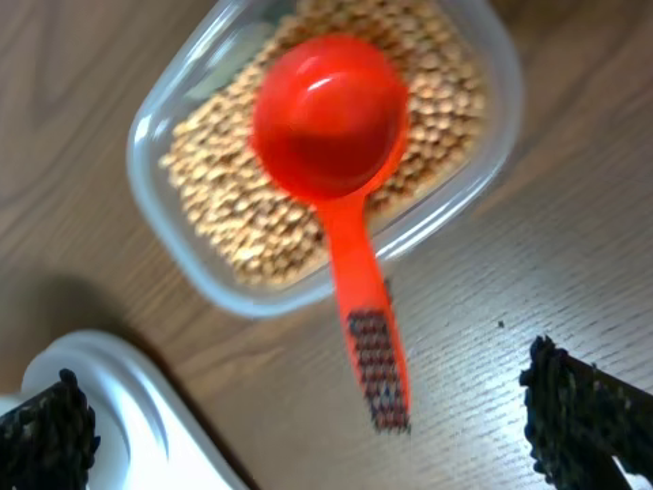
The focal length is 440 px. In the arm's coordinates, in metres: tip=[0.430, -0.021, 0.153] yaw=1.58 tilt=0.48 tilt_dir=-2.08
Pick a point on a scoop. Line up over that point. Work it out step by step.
Scoop: pixel (331, 106)
Where the gripper would land: (382, 295)
Error right in the picture ≈ -0.027 m
Error up in the picture ≈ 0.071 m
Picture right, in the arm's axes = (cos(yaw), sin(yaw)) = (cos(1.58), sin(1.58)) = (-0.009, 1.000)
Picture up, in the arm's axes = (-sin(yaw), cos(yaw)) = (-1.000, -0.009)
Move = error right × picture right + error up × picture up = -0.027 × (-0.009, 1.000) + 0.071 × (-1.000, -0.009) = (-0.071, -0.028) m
Goal = tip + move = (0.430, -0.021) + (-0.071, -0.028) = (0.359, -0.049) m
Length of the move = √((-0.071)² + (-0.028)²) = 0.076 m
Lined up to begin with (within 0.02 m)? 0.076 ≥ 0.02, so no
